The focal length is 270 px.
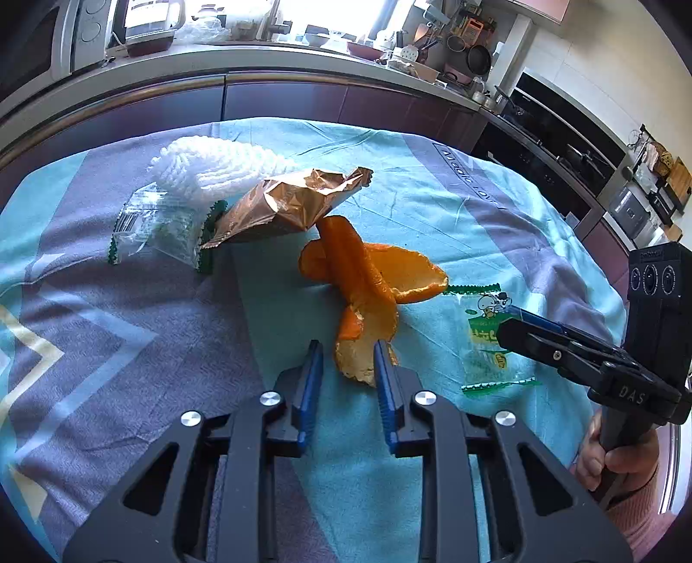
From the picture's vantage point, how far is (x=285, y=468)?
9.0cm

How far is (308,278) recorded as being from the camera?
0.145 m

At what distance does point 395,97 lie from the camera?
71.4 cm

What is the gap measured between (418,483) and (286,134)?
323 mm

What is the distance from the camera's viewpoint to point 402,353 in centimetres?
14.3

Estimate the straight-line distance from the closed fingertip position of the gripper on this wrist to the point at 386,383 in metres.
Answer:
0.045

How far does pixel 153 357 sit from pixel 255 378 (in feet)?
0.170

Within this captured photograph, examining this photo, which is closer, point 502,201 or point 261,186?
point 261,186

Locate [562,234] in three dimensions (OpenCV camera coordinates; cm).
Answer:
(40.3, -8.7, 37.3)

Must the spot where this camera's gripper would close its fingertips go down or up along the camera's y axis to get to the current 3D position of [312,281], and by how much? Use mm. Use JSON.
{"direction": "up", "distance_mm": 34}

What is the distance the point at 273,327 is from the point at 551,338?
152 mm

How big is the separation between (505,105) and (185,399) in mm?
2014

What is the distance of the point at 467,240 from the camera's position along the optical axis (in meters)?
0.239

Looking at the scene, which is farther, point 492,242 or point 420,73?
point 420,73

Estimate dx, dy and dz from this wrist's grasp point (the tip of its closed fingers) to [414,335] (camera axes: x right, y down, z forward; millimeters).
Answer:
(39, -2, 22)

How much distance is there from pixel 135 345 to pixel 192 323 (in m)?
0.034

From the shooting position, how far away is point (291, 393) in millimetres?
83

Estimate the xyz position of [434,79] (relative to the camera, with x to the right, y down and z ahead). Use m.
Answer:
(0.360, -0.841, 0.835)

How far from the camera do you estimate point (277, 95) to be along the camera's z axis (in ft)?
1.523

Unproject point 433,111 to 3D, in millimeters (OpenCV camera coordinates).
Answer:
(356, -706, 912)

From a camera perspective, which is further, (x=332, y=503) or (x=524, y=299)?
(x=524, y=299)

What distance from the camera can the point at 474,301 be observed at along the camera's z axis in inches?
6.29

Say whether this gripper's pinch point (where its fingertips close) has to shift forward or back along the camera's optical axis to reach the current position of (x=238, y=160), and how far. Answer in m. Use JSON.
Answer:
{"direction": "forward", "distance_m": 0.024}

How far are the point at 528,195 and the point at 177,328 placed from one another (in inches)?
23.51

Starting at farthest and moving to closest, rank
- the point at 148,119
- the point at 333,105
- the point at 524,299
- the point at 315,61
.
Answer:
the point at 333,105 > the point at 315,61 > the point at 148,119 > the point at 524,299

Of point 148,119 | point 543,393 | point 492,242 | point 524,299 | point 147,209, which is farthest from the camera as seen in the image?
point 148,119

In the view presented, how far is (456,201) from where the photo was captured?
281 mm
